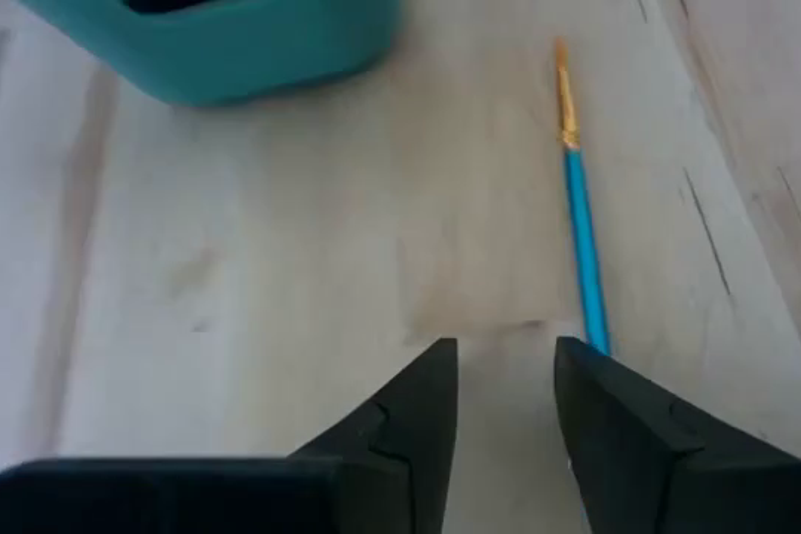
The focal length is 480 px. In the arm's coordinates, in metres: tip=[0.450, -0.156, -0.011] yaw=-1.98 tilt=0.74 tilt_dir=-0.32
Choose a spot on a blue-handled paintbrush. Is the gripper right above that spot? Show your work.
Blue-handled paintbrush: pixel (585, 244)
Spot straight below the gripper: (509, 358)
Offset right in the image ≈ 0.020 m
Offset up in the image ≈ 0.027 m
Image right, in the arm's axes = (cos(yaw), sin(yaw)) = (cos(-1.98), sin(-1.98)) = (-0.398, -0.917)
Image up, in the arm's axes = (-sin(yaw), cos(yaw)) = (0.917, -0.398)
Move = offset right × image right + offset up × image up = 0.020 × (-0.398, -0.917) + 0.027 × (0.917, -0.398) = (0.017, -0.029) m
Target = tip + move = (0.450, -0.156) + (0.017, -0.029) = (0.467, -0.185) m
Length of the move = √(0.017² + (-0.029)²) = 0.034 m
Lined up (within 0.02 m)? 0.034 ≥ 0.02, so no
